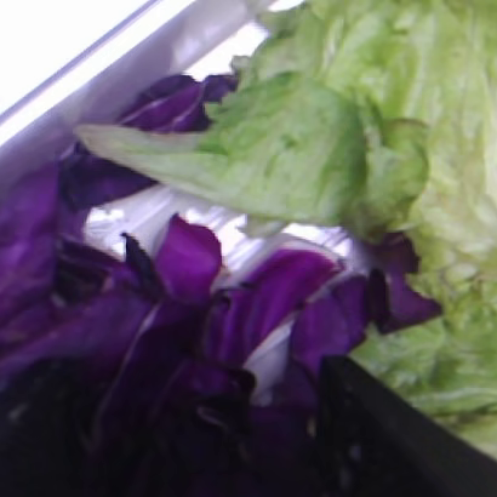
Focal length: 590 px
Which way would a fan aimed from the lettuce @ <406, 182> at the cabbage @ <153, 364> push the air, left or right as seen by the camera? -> left
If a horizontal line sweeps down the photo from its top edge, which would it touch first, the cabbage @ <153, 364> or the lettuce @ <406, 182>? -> the lettuce
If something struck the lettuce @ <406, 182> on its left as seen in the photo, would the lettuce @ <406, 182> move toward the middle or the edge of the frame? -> the edge
